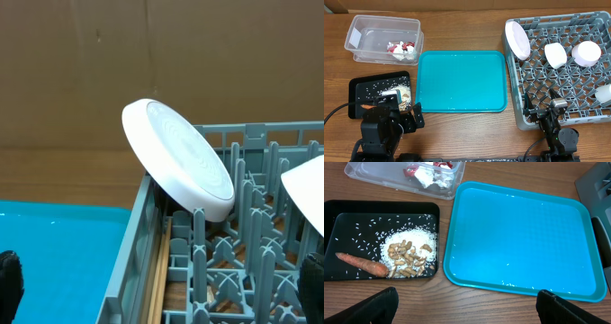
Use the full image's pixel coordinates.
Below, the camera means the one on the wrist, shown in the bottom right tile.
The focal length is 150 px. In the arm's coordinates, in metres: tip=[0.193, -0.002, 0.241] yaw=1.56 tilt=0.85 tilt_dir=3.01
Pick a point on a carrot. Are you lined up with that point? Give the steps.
Carrot: at (362, 263)
Spot straight below the gripper: (452, 299)
Gap right in the image ≈ -0.196 m
Gap up in the image ≈ 0.070 m
Image right, in the arm's axes = (cos(yaw), sin(yaw)) = (cos(1.56), sin(1.56)) = (0.011, 1.000)
Image up, in the arm's axes = (-sin(yaw), cos(yaw)) = (-1.000, 0.011)
Move = gap right × image right + gap up × image up = -0.196 × (0.011, 1.000) + 0.070 × (-1.000, 0.011) = (-0.072, -0.195) m
Goal = tip + move = (0.193, -0.002) + (-0.072, -0.195) = (0.121, -0.197) m
Distance to move = √((-0.072)² + (-0.195)²) = 0.208 m
Lined up (within 0.02 m)? 0.208 ≥ 0.02, so no
